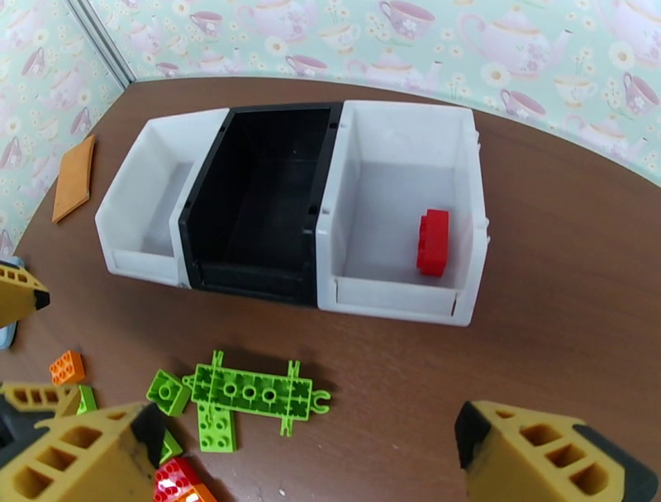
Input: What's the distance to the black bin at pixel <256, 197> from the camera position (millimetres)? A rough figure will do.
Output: 360 mm
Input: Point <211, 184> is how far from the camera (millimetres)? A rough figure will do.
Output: 300 mm
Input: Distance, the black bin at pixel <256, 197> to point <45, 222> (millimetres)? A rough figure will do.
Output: 426 mm
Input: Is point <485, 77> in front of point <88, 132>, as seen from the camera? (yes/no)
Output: yes
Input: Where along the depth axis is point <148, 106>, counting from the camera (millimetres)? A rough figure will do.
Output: 523 mm
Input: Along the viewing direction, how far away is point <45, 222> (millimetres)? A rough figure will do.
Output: 455 mm
